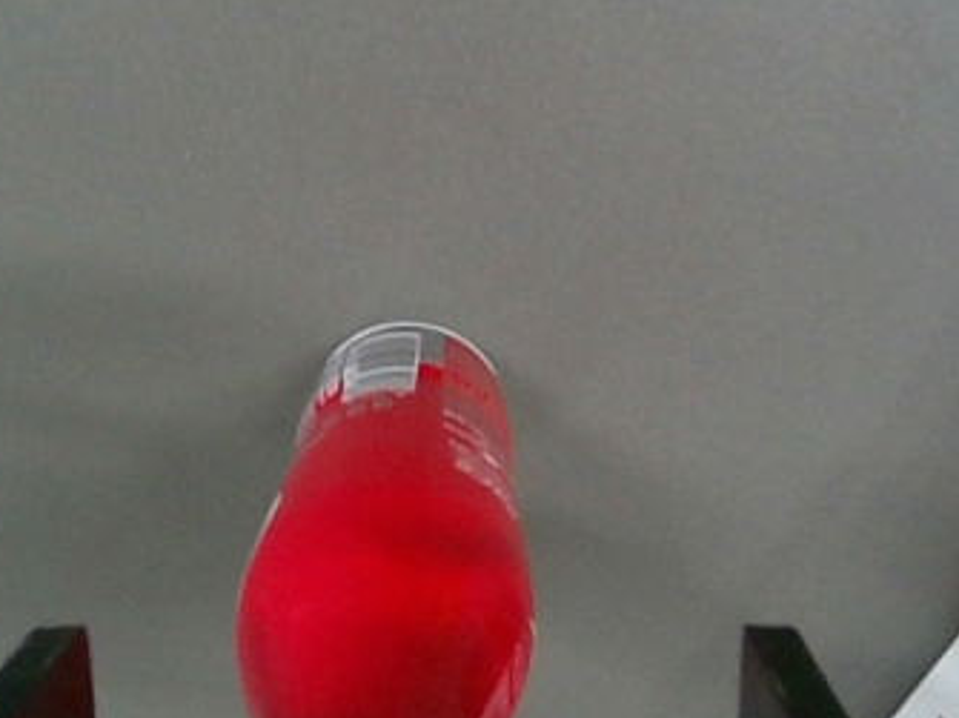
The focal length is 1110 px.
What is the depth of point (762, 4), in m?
0.28
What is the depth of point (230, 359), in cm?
29.2
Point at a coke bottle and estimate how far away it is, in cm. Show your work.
Position in the image: (393, 627)
Edge pixels: (238, 637), (532, 644)
Size in the image = √((532 - 238)² + (644 - 637)²) = 294 px
Real size ≈ 4.8 cm
Depth = focal length × real size / size in the image = 1110 × 4.8 / 294 = 18.1 cm
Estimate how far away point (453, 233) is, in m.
0.29
